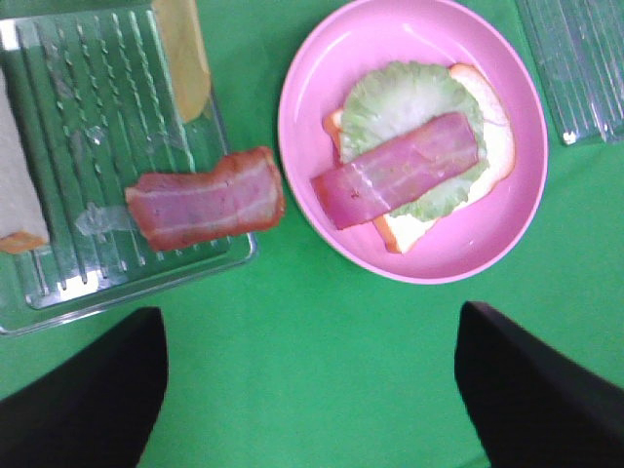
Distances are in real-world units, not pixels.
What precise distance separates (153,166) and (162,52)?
7.5 centimetres

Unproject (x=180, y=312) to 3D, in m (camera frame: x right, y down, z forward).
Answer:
(-0.080, 0.062, 0.299)

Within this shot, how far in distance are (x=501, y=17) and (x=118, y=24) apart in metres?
0.300

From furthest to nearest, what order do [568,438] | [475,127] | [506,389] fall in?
1. [475,127]
2. [506,389]
3. [568,438]

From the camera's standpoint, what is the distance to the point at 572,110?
418 mm

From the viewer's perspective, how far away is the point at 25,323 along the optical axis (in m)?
0.272

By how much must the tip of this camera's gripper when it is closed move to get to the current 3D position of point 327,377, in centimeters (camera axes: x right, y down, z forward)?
(1.2, 8.0, 20.5)

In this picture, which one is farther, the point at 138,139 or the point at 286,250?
the point at 286,250

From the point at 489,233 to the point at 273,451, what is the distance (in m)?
0.215

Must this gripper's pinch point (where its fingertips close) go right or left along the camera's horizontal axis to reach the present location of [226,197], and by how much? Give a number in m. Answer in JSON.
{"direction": "left", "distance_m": 0.049}

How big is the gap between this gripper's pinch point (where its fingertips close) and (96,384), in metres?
0.052

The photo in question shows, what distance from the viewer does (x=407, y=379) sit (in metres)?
0.344

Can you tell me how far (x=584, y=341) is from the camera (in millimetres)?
399

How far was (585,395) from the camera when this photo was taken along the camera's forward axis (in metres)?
0.077

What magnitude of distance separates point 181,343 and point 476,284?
0.723 ft

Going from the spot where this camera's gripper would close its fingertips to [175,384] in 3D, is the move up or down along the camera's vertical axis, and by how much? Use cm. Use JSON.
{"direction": "down", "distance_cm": 7.3}

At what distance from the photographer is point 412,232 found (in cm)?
33.1

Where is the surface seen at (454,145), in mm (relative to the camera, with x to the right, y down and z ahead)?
(102, -47, 339)

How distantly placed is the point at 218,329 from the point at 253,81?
166mm

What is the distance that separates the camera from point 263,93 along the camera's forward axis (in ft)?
1.086

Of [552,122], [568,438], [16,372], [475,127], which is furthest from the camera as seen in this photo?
[552,122]

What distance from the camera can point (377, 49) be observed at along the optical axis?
0.354 m

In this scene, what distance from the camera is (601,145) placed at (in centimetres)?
42.6

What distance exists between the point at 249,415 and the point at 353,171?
6.69 inches

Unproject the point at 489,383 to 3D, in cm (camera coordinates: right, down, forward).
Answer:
(3.8, 3.6, 10.3)

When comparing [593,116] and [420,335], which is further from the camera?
[593,116]

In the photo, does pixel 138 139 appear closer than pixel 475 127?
Yes
